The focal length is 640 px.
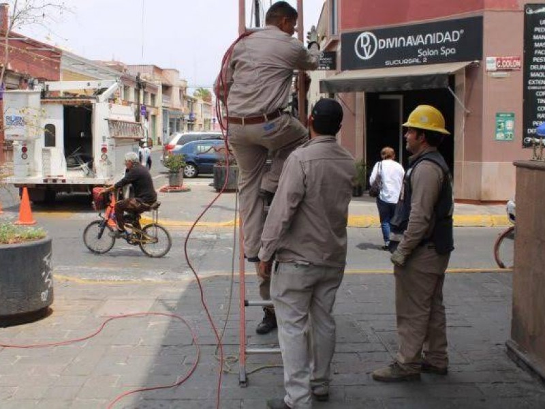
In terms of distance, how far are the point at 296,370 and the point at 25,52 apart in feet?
20.4

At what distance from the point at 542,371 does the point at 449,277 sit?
352 centimetres

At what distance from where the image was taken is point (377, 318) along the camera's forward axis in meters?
6.01

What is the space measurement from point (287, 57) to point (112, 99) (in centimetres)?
1284

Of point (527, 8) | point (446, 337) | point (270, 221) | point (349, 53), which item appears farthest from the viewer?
point (349, 53)

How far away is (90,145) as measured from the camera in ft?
55.9

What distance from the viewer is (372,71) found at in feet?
55.7

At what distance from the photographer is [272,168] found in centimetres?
450

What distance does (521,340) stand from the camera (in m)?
4.69

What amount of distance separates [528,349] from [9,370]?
3772 mm

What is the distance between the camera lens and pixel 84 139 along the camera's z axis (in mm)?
17203

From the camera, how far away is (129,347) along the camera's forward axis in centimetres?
516

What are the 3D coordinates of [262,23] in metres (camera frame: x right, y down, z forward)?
(-0.09, -1.57, 5.51)

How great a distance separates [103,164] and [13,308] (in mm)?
9873

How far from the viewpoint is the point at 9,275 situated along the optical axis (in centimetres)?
559

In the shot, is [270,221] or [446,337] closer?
[270,221]

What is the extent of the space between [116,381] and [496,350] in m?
2.95

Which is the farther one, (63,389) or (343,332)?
(343,332)

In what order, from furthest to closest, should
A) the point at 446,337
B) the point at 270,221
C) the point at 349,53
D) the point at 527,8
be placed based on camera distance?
1. the point at 349,53
2. the point at 527,8
3. the point at 446,337
4. the point at 270,221

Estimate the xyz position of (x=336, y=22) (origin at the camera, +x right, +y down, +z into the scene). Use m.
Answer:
(1.92, -5.48, 19.19)

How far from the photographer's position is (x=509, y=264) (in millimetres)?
9133

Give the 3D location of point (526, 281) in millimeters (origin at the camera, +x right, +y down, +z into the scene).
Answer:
(1816, 547, 4539)

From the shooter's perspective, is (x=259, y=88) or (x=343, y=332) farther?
(x=343, y=332)
